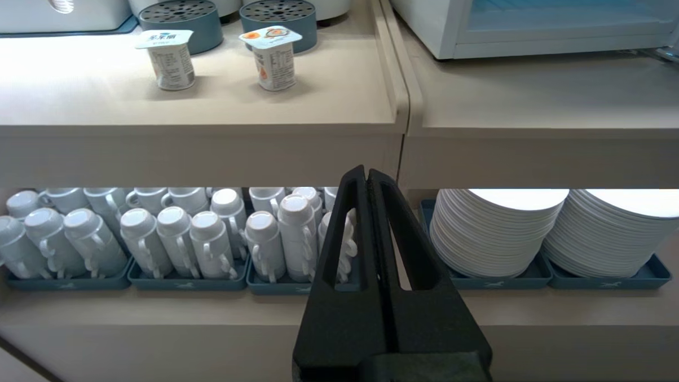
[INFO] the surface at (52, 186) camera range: 489 mm
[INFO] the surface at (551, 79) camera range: 520 mm
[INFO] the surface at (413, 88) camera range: 432 mm
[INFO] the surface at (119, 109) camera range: 447 mm
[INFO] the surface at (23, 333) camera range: 799 mm
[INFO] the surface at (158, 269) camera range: 809 mm
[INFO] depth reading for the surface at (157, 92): 481 mm
